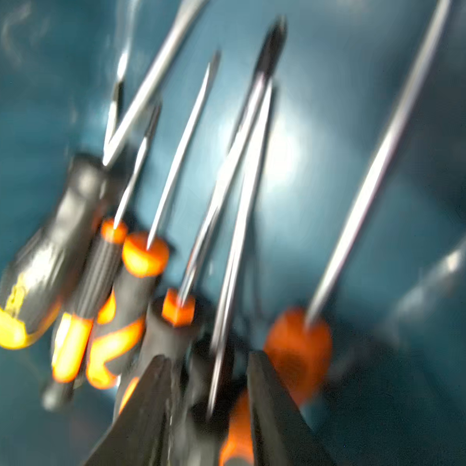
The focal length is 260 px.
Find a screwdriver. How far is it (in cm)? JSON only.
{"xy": [120, 322], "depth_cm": 11.7}
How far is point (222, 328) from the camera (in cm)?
11.6
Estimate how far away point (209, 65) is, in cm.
8.9
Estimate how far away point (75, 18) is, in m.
0.083
